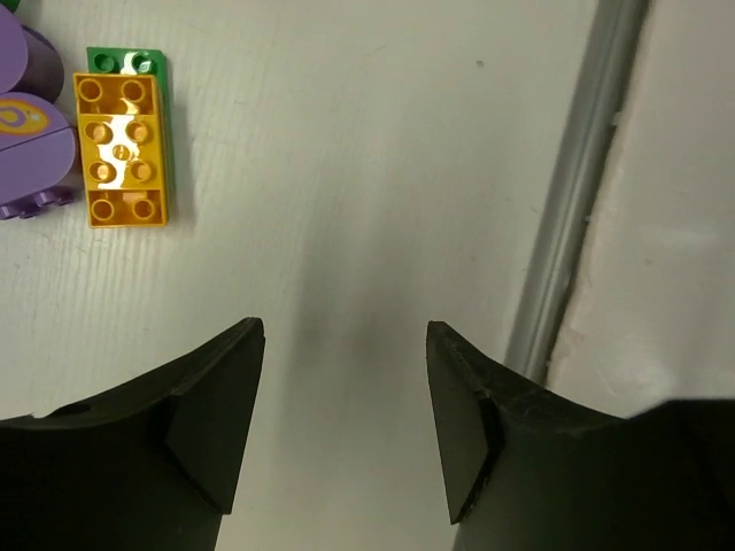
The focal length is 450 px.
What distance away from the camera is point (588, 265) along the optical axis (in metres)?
0.272

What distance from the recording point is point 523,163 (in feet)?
0.843

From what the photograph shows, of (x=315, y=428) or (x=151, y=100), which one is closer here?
(x=151, y=100)

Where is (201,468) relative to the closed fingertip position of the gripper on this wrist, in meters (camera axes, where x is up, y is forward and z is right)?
(-0.024, -0.053, -0.028)

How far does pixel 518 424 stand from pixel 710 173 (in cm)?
30.2

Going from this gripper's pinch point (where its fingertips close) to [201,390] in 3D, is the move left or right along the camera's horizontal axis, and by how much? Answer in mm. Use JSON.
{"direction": "left", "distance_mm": 28}

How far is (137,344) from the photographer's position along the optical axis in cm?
23.1

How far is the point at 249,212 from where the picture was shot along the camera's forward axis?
23.2 cm

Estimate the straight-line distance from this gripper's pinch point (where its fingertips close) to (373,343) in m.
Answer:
0.110

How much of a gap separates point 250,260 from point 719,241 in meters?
0.293

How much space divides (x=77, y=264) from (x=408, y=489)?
0.737 ft

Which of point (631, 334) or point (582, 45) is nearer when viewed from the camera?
point (582, 45)

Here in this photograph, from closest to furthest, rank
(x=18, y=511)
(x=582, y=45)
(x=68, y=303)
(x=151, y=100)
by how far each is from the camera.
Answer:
(x=18, y=511) → (x=151, y=100) → (x=68, y=303) → (x=582, y=45)

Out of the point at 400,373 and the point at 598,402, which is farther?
the point at 598,402

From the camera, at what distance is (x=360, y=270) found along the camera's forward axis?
0.248 meters

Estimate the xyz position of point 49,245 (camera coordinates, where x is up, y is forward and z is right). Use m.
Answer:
(0.017, 0.216, -0.150)

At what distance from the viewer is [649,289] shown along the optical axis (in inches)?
11.13

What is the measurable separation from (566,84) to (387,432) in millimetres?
226

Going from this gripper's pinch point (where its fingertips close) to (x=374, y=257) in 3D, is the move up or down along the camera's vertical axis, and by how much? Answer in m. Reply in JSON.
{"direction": "up", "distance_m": 0.029}

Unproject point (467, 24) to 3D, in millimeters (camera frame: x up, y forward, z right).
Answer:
(136, 238, 58)

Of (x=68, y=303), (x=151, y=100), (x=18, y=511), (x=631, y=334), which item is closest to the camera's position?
(x=18, y=511)

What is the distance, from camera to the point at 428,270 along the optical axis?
256mm

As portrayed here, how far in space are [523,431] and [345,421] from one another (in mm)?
211

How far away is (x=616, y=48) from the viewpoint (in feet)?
0.844

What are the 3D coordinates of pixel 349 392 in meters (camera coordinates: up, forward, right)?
(-0.064, 0.259, -0.005)

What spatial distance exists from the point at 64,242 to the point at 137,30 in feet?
0.350

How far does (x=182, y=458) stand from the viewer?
3.36 inches
